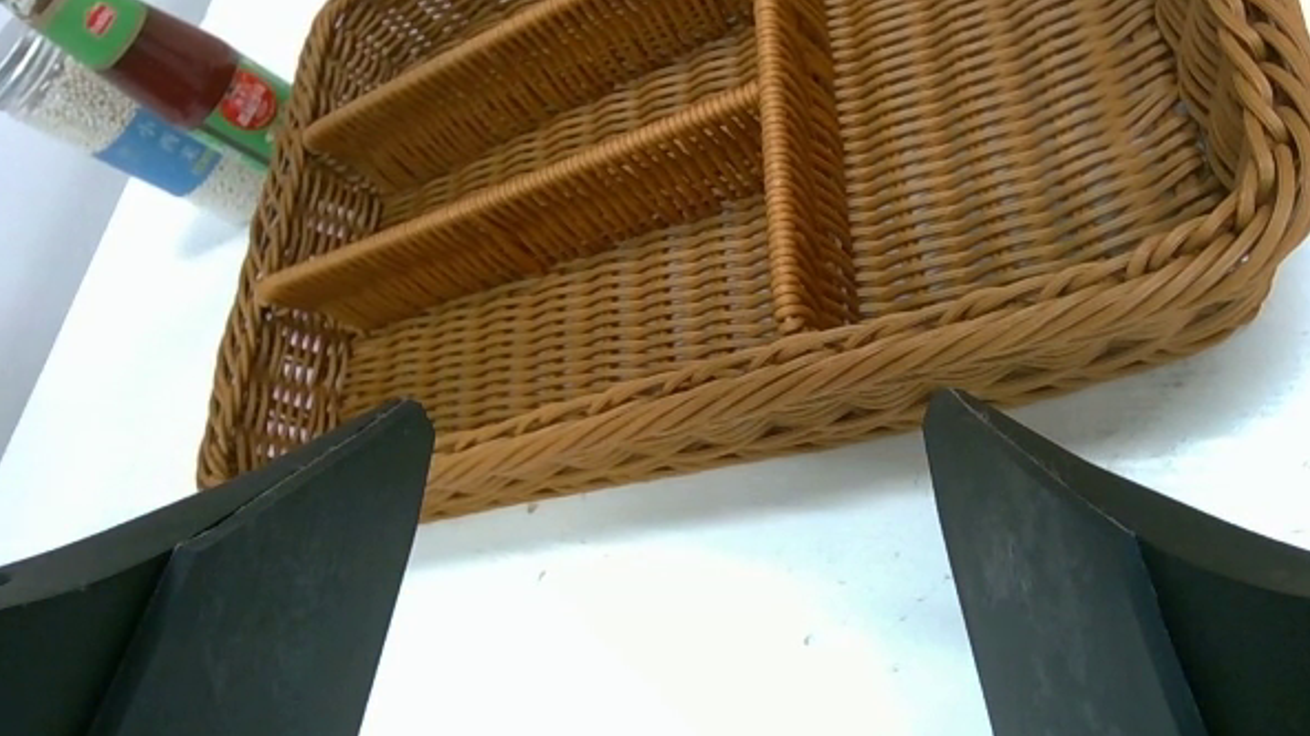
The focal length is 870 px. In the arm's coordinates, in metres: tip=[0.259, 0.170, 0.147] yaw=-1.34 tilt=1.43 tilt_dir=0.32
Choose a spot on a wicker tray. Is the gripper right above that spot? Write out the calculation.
Wicker tray: pixel (968, 116)
Where the gripper would land: (932, 561)
Offset right in the image ≈ 0.037 m
Offset up in the image ≈ 0.136 m
Image right, in the arm's axes = (cos(yaw), sin(yaw)) = (cos(-1.34), sin(-1.34)) = (0.229, -0.973)
Image up, in the arm's axes = (-sin(yaw), cos(yaw)) = (0.973, 0.229)
Move = offset right × image right + offset up × image up = 0.037 × (0.229, -0.973) + 0.136 × (0.973, 0.229) = (0.141, -0.005) m
Goal = tip + move = (0.259, 0.170) + (0.141, -0.005) = (0.400, 0.165) m
Length of the move = √(0.141² + (-0.005)²) = 0.141 m
Lined up (within 0.02 m)? 0.141 ≥ 0.02, so no
